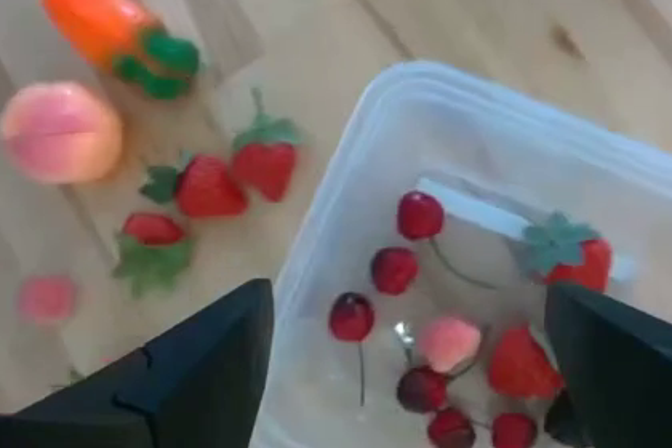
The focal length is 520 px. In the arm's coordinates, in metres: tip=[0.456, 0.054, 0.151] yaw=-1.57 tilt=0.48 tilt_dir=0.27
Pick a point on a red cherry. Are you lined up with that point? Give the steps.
Red cherry: pixel (421, 213)
Going straight down, the gripper lands at: (441, 282)
Gap right in the picture ~ -0.008 m
Gap up in the picture ~ 0.034 m
Picture right, in the arm's axes = (cos(yaw), sin(yaw)) = (cos(-1.57), sin(-1.57)) = (0.001, -1.000)
Picture up, in the arm's axes = (-sin(yaw), cos(yaw)) = (1.000, 0.001)
Move = gap right * picture right + gap up * picture up = -0.008 * (0.001, -1.000) + 0.034 * (1.000, 0.001) = (0.034, 0.008) m
New position = tip + move = (0.456, 0.054) + (0.034, 0.008) = (0.490, 0.062) m
Distance to move = sqrt(0.034**2 + 0.008**2) = 0.035 m
Lined up (within 0.02 m)? 0.035 >= 0.02, so no
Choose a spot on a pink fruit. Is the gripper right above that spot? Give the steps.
Pink fruit: pixel (450, 336)
Going straight down, the gripper lands at: (441, 282)
Gap right in the picture ~ 0.005 m
Gap up in the picture ~ -0.025 m
Picture right, in the arm's axes = (cos(yaw), sin(yaw)) = (cos(-1.57), sin(-1.57)) = (0.001, -1.000)
Picture up, in the arm's axes = (-sin(yaw), cos(yaw)) = (1.000, 0.001)
Move = gap right * picture right + gap up * picture up = 0.005 * (0.001, -1.000) + (-0.025) * (1.000, 0.001) = (-0.025, -0.005) m
New position = tip + move = (0.456, 0.054) + (-0.025, -0.005) = (0.431, 0.049) m
Distance to move = sqrt((-0.025)**2 + (-0.005)**2) = 0.025 m
Lined up (within 0.02 m)? 0.025 >= 0.02, so no
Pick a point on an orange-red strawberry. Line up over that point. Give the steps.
Orange-red strawberry: pixel (525, 376)
Going straight down, the gripper lands at: (441, 282)
Gap right in the picture ~ 0.039 m
Gap up in the picture ~ -0.042 m
Picture right, in the arm's axes = (cos(yaw), sin(yaw)) = (cos(-1.57), sin(-1.57)) = (0.001, -1.000)
Picture up, in the arm's axes = (-sin(yaw), cos(yaw)) = (1.000, 0.001)
Move = gap right * picture right + gap up * picture up = 0.039 * (0.001, -1.000) + (-0.042) * (1.000, 0.001) = (-0.042, -0.039) m
New position = tip + move = (0.456, 0.054) + (-0.042, -0.039) = (0.414, 0.015) m
Distance to move = sqrt((-0.042)**2 + (-0.039)**2) = 0.057 m
Lined up before the move (within 0.02 m)? 0.057 >= 0.02, so no
